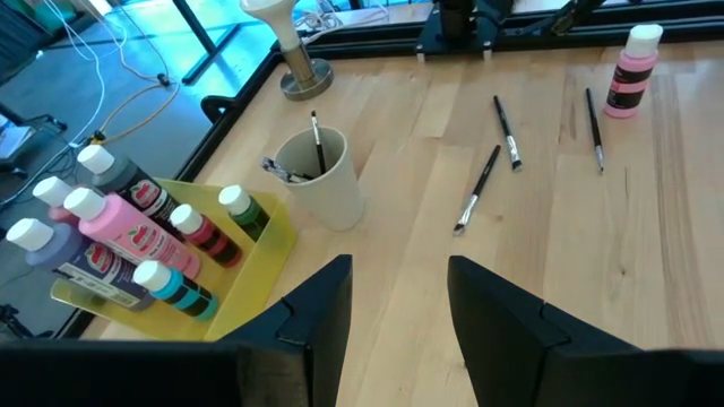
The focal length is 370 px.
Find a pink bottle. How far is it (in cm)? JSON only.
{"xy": [631, 74], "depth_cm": 38.5}
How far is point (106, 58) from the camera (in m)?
3.52
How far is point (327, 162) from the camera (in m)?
0.42
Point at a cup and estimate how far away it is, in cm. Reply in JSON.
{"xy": [321, 179], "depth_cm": 35.7}
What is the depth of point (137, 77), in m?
3.06
